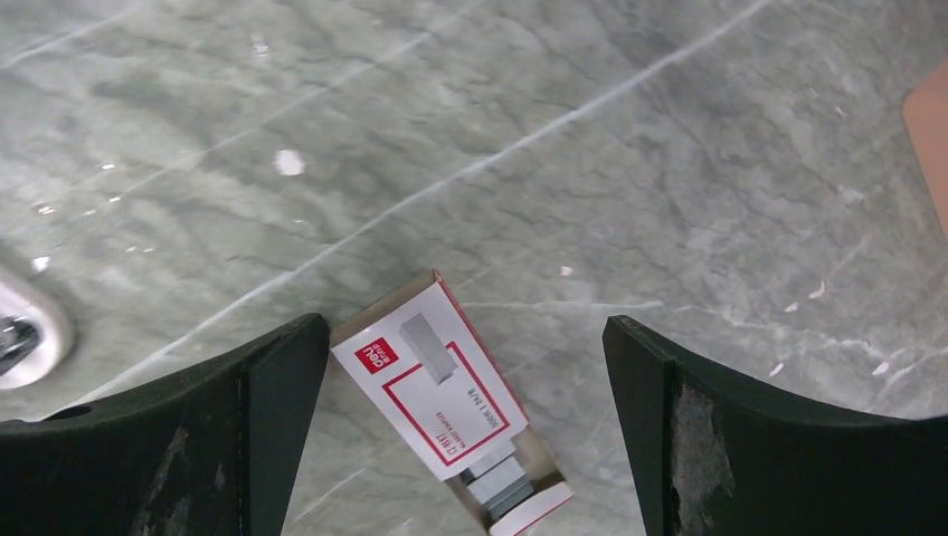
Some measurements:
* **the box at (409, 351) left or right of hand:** Left
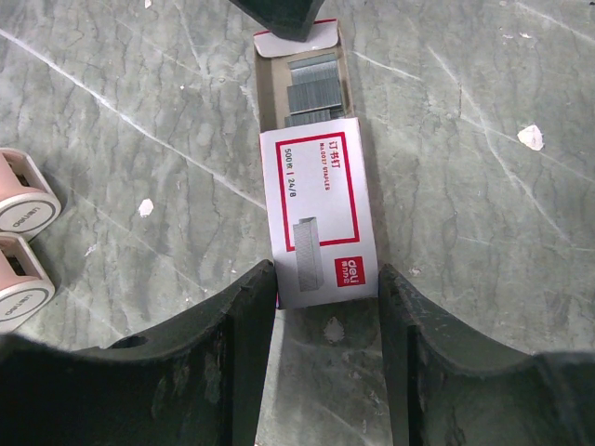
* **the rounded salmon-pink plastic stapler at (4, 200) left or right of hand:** Left
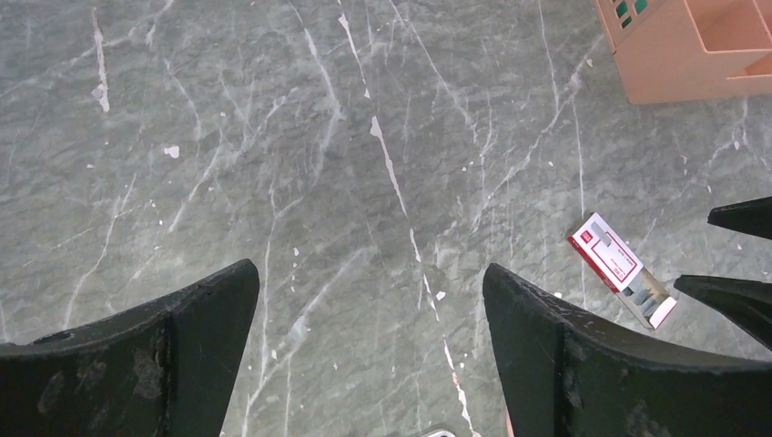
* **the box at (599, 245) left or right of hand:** Right
